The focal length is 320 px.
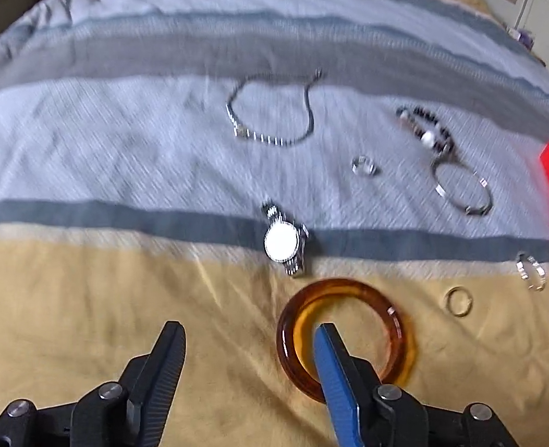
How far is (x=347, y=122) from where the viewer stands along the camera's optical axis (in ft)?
0.927

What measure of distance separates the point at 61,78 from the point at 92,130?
5.70 inches

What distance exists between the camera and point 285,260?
0.194 m

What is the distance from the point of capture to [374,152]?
26.2 cm

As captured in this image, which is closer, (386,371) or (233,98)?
(386,371)

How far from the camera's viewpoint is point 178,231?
195mm

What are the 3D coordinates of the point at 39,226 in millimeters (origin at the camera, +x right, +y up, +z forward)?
(-160, 1, 177)

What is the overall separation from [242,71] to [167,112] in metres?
0.107

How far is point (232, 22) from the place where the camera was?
0.426 meters

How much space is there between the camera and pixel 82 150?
22.6 centimetres

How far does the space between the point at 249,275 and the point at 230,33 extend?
1.213ft

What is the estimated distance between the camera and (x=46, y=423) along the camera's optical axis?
55 mm

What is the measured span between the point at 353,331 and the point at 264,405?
0.213 feet

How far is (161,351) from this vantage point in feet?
0.292

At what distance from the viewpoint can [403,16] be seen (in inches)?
22.53

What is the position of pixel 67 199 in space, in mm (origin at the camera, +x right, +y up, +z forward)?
(-146, 19, 194)

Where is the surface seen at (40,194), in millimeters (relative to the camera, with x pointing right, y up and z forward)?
(-173, 25, 193)

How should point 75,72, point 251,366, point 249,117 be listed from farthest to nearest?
1. point 75,72
2. point 249,117
3. point 251,366

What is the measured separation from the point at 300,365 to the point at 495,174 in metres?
0.275

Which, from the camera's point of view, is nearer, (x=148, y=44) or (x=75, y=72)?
(x=75, y=72)

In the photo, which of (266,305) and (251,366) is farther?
(266,305)

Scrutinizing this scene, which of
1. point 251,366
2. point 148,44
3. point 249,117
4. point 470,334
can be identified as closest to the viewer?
point 251,366

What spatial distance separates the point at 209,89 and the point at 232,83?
0.027 metres
